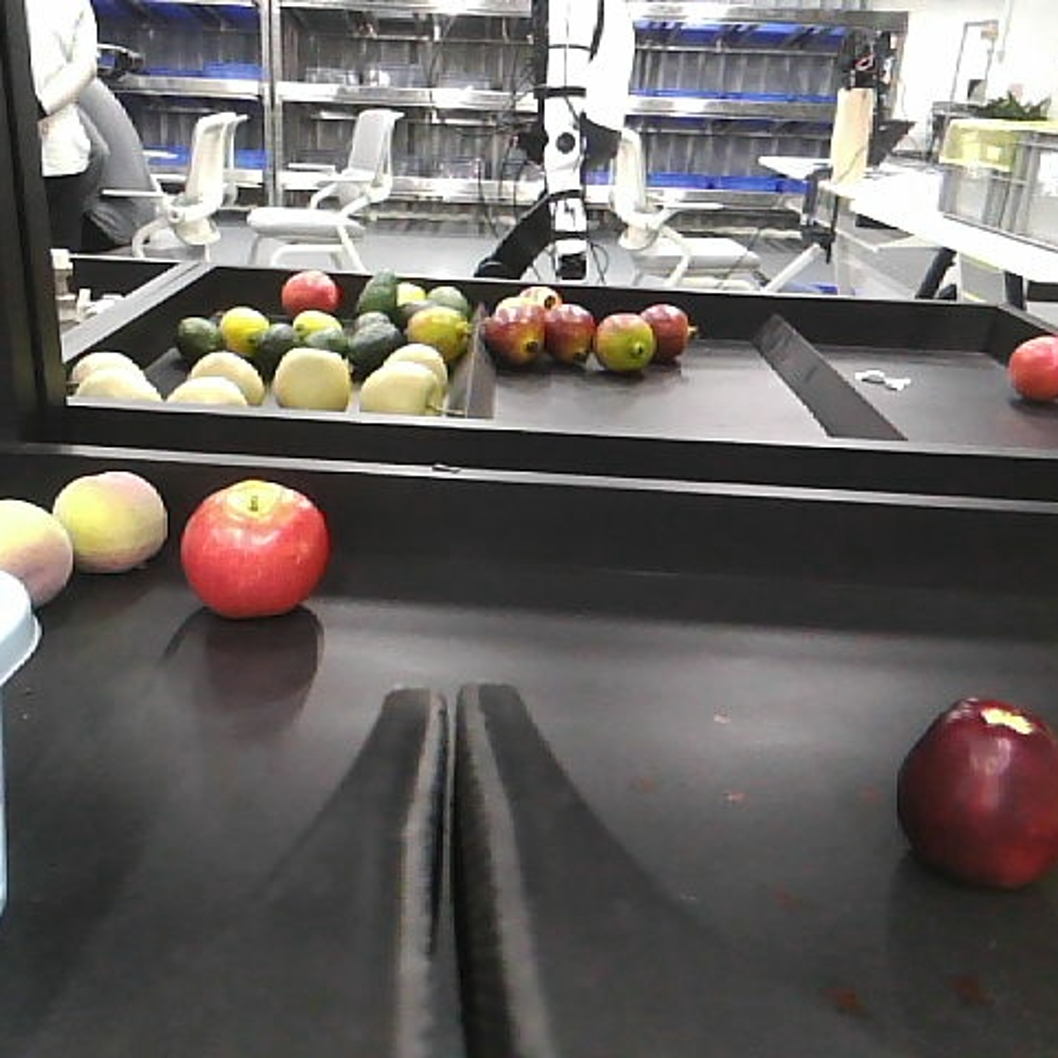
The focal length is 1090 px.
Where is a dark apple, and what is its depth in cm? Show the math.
Position in the image: (984, 792)
Edges: (949, 875), (1030, 713)
Size in pixels = √((1030 − 949)² + (875 − 713)²) = 181 px
Real size ≈ 8.5 cm
Distance = focal length × real size / size in pixels = 1090 × 8.5 / 181 = 51.2 cm
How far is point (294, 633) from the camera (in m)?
0.741
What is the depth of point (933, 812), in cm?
51.1
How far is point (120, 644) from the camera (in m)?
0.718
